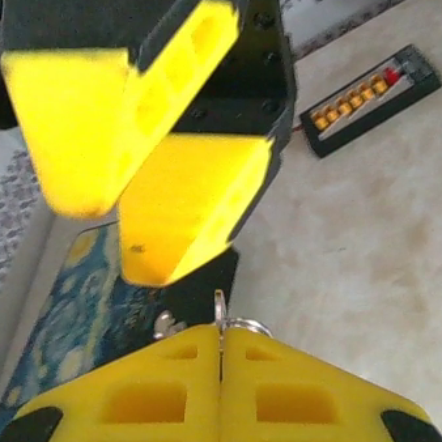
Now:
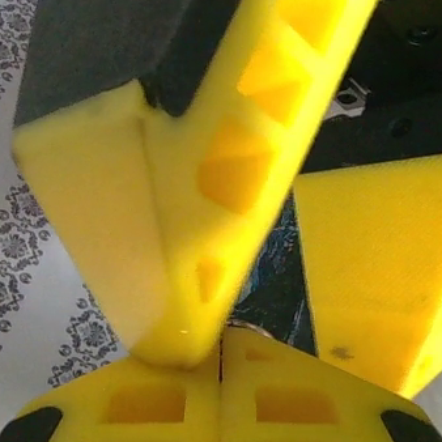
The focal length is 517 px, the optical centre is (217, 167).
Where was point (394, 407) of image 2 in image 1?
on the gripper
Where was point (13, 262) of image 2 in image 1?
out of view
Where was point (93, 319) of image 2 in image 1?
out of view
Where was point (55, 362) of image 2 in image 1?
out of view
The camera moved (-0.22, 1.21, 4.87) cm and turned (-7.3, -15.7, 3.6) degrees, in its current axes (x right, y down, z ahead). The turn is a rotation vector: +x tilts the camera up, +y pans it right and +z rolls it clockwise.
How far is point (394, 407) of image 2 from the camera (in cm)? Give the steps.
Match in image 1: it moves with the camera, so can't triangulate
Estimated depth ≈ 6.4 cm
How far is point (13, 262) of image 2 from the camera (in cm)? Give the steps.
Match in image 1: out of view, so can't triangulate
Estimated depth ≈ 60.9 cm
